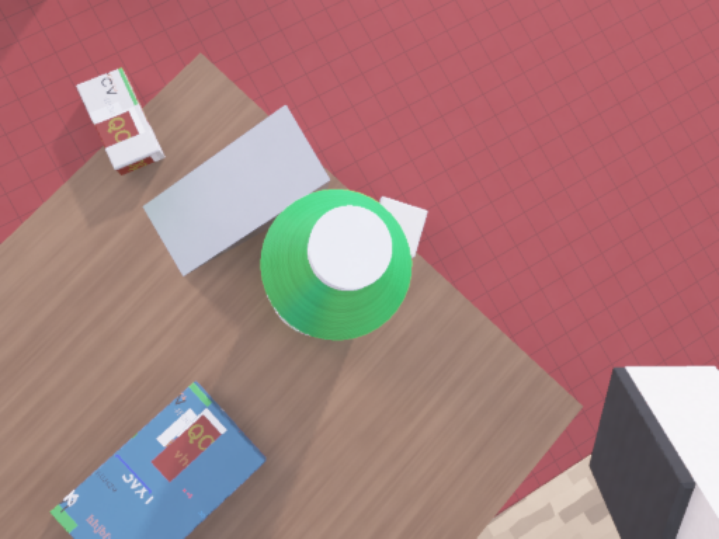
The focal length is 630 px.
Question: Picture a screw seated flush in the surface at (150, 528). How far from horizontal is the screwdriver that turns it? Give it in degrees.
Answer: 90

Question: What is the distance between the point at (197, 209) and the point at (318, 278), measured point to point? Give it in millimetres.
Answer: 182

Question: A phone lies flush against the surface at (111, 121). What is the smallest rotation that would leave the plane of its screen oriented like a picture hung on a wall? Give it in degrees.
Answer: 90

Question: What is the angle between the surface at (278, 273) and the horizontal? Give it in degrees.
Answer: 61

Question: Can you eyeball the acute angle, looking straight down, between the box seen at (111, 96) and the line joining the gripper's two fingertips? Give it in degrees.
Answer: 65

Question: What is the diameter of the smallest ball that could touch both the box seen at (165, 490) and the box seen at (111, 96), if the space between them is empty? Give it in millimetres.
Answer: 142

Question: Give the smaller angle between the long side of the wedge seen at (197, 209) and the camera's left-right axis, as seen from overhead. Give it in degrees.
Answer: 31

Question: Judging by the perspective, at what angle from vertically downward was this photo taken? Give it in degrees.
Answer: 9

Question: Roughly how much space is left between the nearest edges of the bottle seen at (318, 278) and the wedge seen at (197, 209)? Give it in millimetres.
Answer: 15

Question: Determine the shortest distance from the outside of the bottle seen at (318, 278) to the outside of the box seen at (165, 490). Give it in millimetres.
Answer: 66

